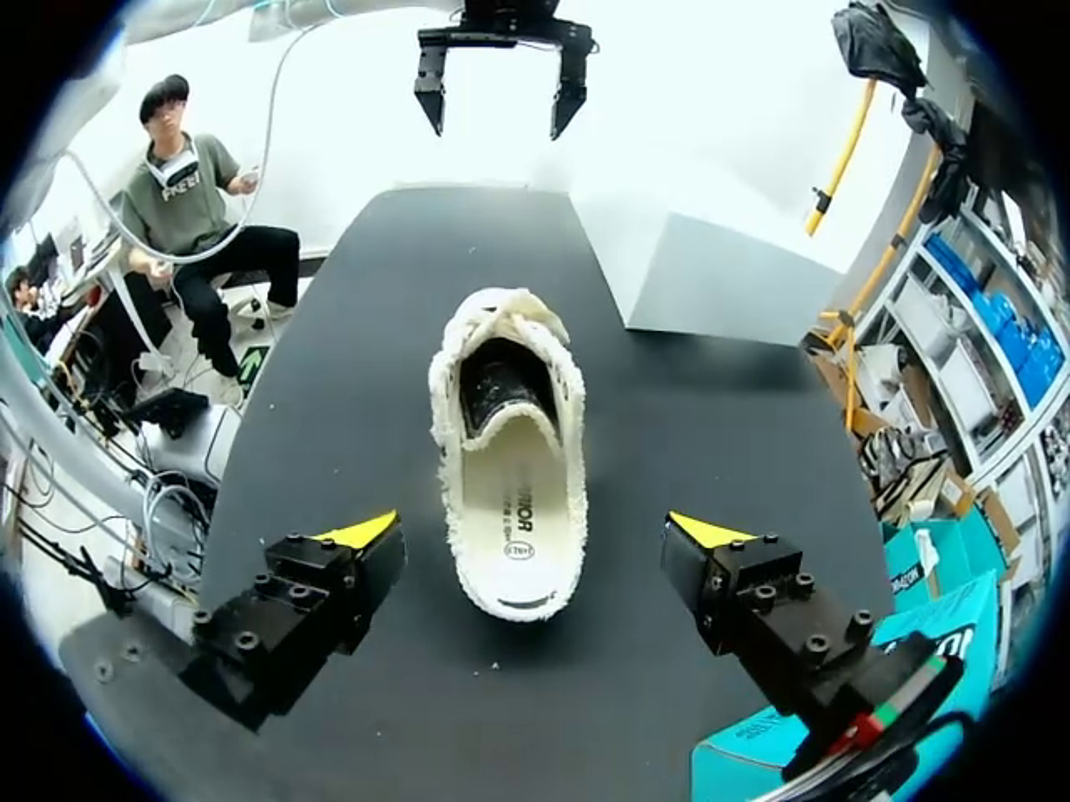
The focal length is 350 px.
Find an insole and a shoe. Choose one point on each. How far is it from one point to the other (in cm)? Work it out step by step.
Insole: pixel (519, 558), depth ≈ 18.7 cm
Shoe: pixel (504, 376), depth ≈ 21.8 cm
Offset in the image plane ≈ 10.6 cm
Depth offset = 21.8 − 18.7 = 3.1 cm
Distance = √(offset in the image plane² + depth offset²) = √(10.6² + 3.1²) = 11.0 cm
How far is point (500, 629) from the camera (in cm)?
18.3
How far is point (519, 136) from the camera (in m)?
1.132
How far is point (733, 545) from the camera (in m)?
0.074
